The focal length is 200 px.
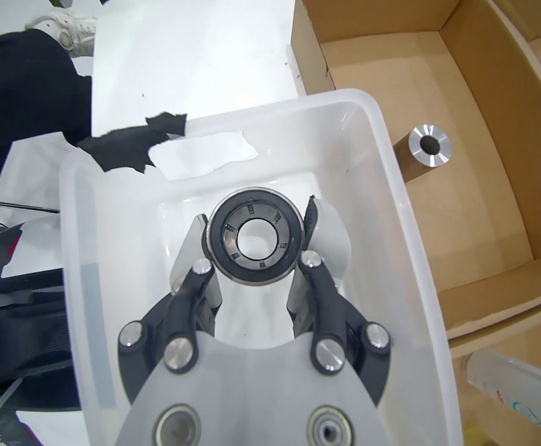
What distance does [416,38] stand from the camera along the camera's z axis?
23.3 cm

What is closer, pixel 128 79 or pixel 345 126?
pixel 345 126

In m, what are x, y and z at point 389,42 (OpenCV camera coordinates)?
(0.157, -0.211, 0.233)

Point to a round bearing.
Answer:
(255, 237)

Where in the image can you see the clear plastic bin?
(392,168)

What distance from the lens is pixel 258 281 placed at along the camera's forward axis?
10.2 centimetres

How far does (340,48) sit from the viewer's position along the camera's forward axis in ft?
0.767

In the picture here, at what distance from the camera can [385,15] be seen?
21.2cm

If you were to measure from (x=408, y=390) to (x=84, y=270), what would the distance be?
21.4 cm

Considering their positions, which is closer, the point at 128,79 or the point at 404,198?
the point at 404,198

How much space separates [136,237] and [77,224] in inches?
3.67

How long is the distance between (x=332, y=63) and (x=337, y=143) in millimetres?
148

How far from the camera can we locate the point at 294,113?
4.81 inches

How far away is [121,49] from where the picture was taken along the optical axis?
0.829 feet

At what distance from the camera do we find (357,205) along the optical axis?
0.145 metres

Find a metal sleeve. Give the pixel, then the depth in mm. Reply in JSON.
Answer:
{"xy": [427, 145], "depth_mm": 163}

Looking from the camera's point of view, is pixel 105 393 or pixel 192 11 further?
pixel 192 11

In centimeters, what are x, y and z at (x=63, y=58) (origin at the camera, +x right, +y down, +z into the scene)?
(-33.4, -25.9, 30.8)

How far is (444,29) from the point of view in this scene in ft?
0.743

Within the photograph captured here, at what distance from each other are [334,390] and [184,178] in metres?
0.175
